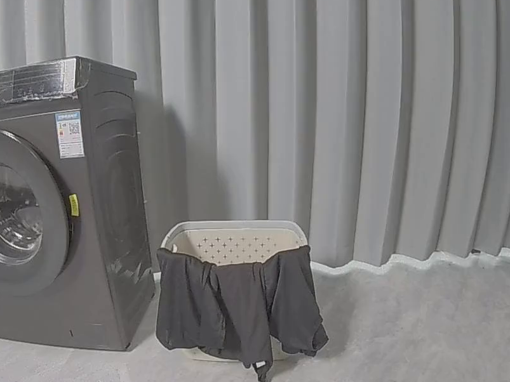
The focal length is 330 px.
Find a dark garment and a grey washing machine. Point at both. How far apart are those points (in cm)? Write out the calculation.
Dark garment: at (223, 310), depth ≈ 80.3 cm
Grey washing machine: at (33, 164), depth ≈ 72.2 cm
Gap in the image plane ≈ 59.2 cm
Depth gap = 80.3 − 72.2 = 8.1 cm
Total distance = √(gap in the image plane² + depth gap²) = √(59.2² + 8.1²) = 59.8 cm
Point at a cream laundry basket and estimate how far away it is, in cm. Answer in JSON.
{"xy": [219, 242], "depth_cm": 106.8}
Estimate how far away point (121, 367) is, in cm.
90.5
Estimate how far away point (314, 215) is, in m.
1.44
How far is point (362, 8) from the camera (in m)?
1.13
